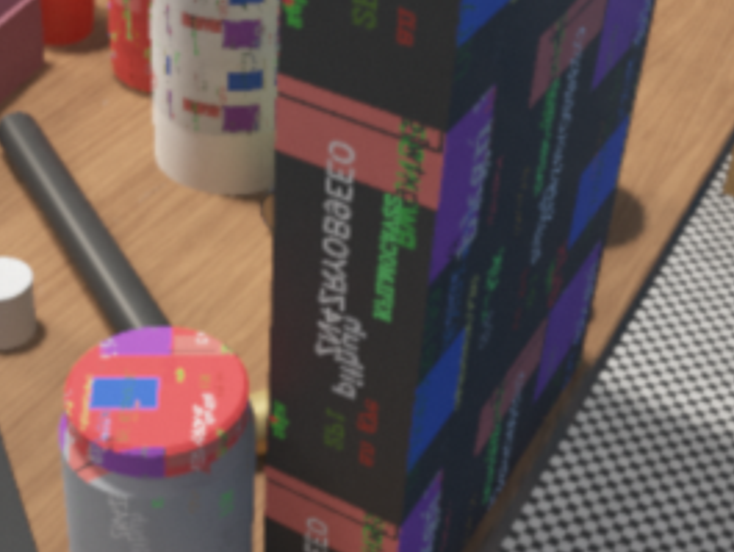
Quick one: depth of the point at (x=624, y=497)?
approximately 174.7 centimeters
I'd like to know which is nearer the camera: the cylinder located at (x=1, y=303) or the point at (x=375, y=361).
the point at (x=375, y=361)
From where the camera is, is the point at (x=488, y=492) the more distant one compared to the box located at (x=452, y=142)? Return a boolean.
true
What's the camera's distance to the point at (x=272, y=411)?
approximately 47.4 centimeters
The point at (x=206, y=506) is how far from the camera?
approximately 47.8 centimeters
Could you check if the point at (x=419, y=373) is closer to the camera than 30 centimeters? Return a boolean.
false
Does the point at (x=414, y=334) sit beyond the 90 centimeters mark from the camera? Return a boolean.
false
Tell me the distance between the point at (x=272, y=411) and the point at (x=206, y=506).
approximately 4.0 centimeters
